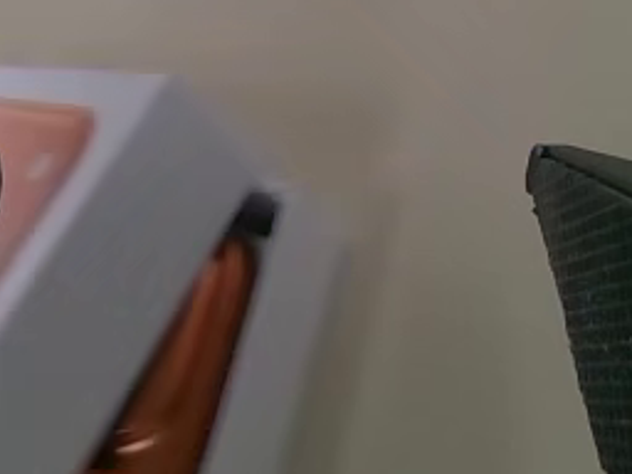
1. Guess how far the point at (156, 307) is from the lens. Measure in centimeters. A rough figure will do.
16 centimeters
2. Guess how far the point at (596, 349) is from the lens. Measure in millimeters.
95 millimeters
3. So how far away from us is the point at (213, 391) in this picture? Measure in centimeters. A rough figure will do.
16 centimeters
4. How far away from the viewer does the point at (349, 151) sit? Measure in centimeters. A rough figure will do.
20 centimeters
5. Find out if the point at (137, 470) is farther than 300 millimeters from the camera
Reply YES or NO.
NO
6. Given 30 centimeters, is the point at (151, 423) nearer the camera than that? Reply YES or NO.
YES
